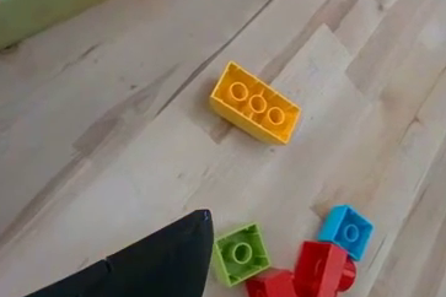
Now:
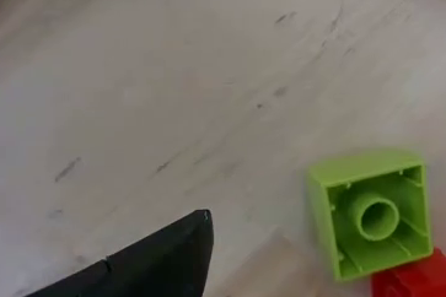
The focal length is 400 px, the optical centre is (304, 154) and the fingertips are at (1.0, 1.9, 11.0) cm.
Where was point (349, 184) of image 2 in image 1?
[226, 238]
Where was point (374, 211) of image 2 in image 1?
[240, 250]
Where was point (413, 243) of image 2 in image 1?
[261, 263]
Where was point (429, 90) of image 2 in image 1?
[254, 194]
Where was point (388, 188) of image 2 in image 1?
[244, 238]
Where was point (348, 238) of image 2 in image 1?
[230, 265]
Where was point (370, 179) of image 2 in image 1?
[234, 234]
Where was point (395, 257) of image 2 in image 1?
[254, 270]
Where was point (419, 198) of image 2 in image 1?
[258, 239]
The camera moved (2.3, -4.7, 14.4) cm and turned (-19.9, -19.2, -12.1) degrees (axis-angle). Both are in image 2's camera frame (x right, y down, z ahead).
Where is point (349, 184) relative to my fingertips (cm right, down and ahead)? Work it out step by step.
Same point in image 1: (226, 238)
Lens distortion: small
Without the rotation = (226, 238) rotated by (19.9, 19.2, 12.1) degrees = (361, 93)
Shift in y = 93 - 184 = -91 px
Pixels from centre = 93 - 154 = -61 px
Depth = (focal length * move down - pixels from centre * move ahead) / shift = (400 * (-4.7) - (-61) * 14.4) / (-91) = (-1880 - (-878.4)) / (-91) = -1001.6 / (-91) = 11.0 cm
Right of the camera = (x - centre x) * depth / focal length = (349 - 304) * 11.0 / 400 = 1.2 cm
Down from the camera = (y - centre y) * depth / focal length = (184 - 154) * 11.0 / 400 = 0.8 cm
Offset = (right, down, depth) - fingertips = (1.2, 0.8, 11.0) - (1.0, 1.9, 11.0) = (0.2, -1.1, 0.0) cm
Would closing now pinch that exact spot? yes
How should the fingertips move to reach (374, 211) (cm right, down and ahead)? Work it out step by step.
Same point in image 1: (240, 250)
Lens distortion: small
Without the rotation = (240, 250) rotated by (19.9, 19.2, 12.1) degrees = (372, 108)
Shift in y = 108 - 211 = -103 px
Pixels from centre = 108 - 154 = -46 px
Depth = (focal length * move down - pixels from centre * move ahead) / shift = (400 * (-4.7) - (-46) * 14.4) / (-103) = (-1880 - (-662.4)) / (-103) = -1217.6 / (-103) = 11.8 cm
Right of the camera = (x - centre x) * depth / focal length = (374 - 304) * 11.8 / 400 = 2.1 cm
Down from the camera = (y - centre y) * depth / focal length = (211 - 154) * 11.8 / 400 = 1.7 cm
Offset = (right, down, depth) - fingertips = (2.1, 1.7, 11.8) - (1.0, 1.9, 11.0) = (1.1, -0.2, 0.8) cm
Would closing now pinch that exact spot? maybe
